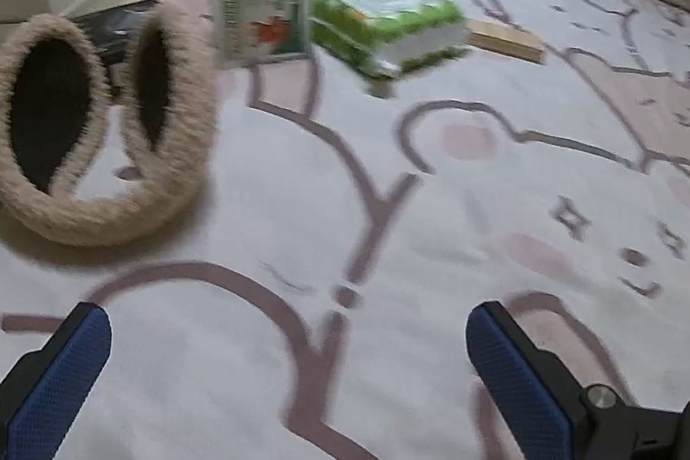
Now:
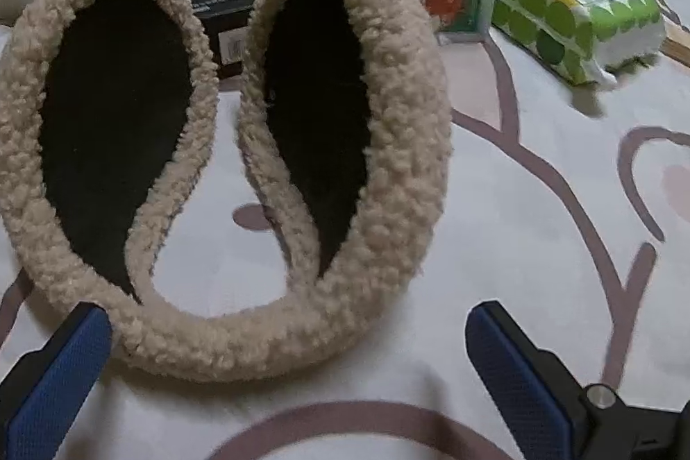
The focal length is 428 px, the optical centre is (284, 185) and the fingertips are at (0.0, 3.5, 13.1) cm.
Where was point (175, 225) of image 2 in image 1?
[80, 180]
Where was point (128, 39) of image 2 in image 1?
[52, 69]
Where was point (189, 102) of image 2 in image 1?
[89, 108]
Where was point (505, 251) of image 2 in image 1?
[286, 180]
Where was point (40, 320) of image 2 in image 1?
out of view
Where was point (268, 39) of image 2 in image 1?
[139, 65]
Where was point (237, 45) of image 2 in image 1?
[123, 72]
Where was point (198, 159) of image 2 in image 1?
[96, 143]
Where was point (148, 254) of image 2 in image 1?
[62, 191]
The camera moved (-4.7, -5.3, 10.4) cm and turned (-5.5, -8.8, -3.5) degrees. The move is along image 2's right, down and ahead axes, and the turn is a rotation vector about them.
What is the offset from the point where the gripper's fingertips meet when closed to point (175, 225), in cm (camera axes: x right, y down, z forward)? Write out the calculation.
Match in image 1: (80, 180)
Lens distortion: significant, but it mostly cancels in the depth
With the camera's turn undone = (80, 180) rotated by (5.5, 8.8, 3.5) degrees = (156, 130)
Shift in y = 130 − 225 = -95 px
Pixels from centre = 130 − 185 = -55 px
Depth = (focal length × move down − pixels from centre × move ahead) ÷ shift = (428 × (-5.3) − (-55) × 10.4) ÷ (-95) = (-2268.4 − (-572)) ÷ (-95) = -1696.4 ÷ (-95) = 17.9 cm
Right of the camera = (x − centre x) × depth ÷ focal length = (175 − 284) × 17.9 ÷ 428 = -4.6 cm
Down from the camera = (y − centre y) × depth ÷ focal length = (225 − 185) × 17.9 ÷ 428 = 1.7 cm
From the fingertips = (right, down, depth) − fingertips = (-4.6, 1.7, 17.9) − (0.0, 3.5, 13.1) = (-4.6, -1.8, 4.8) cm
Between the fingers? no
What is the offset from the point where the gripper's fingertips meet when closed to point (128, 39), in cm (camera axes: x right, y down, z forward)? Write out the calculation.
Match in image 1: (52, 69)
Lens distortion: too large to triangulate
Estimated depth ≈ 15.3 cm
Right of the camera ≈ -6.1 cm
Down from the camera ≈ -5.8 cm
From the fingertips = (right, down, depth) − fingertips = (-6.1, -5.8, 15.3) − (0.0, 3.5, 13.1) = (-6.1, -9.3, 2.2) cm
Between the fingers? no
